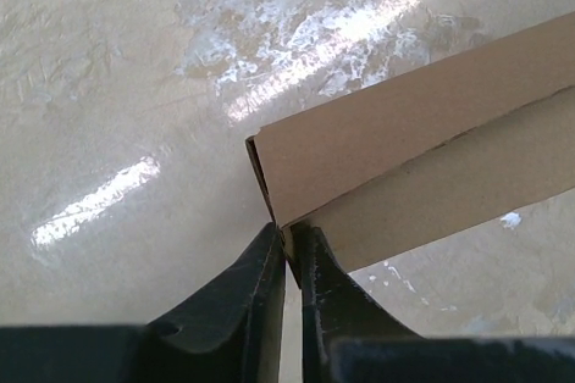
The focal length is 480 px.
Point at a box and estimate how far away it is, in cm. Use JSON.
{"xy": [408, 160], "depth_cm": 13.5}
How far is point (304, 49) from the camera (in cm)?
24.1
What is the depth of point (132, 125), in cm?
23.2
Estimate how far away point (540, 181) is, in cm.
16.1
